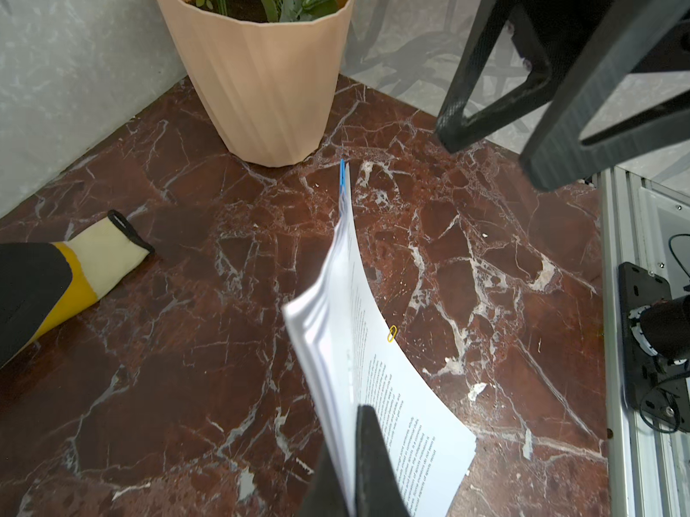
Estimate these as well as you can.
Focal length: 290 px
Along the viewing direction, how far away is the spot at (x=241, y=54)? Reply in plain English. Answer: The camera is separated from the spot at (x=241, y=54) by 10.6 inches.
Please tell me the depth of the spot at (x=438, y=84) as seen from the camera. Reply in plain English. Answer: The photo places the spot at (x=438, y=84) at a depth of 21.6 inches.
closest to cam between the spot at (x=252, y=101) and the spot at (x=295, y=468)? Reply in plain English. Answer: Of the spot at (x=252, y=101) and the spot at (x=295, y=468), the lower depth value goes to the spot at (x=295, y=468).
Tell me the distance from the viewpoint to the spot at (x=644, y=334). Reply in plain English. Answer: The spot at (x=644, y=334) sits 13.7 inches from the camera.
Please tell me the depth of the spot at (x=76, y=91) as seen from the camera. Reply in plain English. Answer: The distance between the lens and the spot at (x=76, y=91) is 14.9 inches.
what is distance of the spot at (x=314, y=125) to the camera
Reply in plain English. Answer: The camera is separated from the spot at (x=314, y=125) by 15.0 inches.
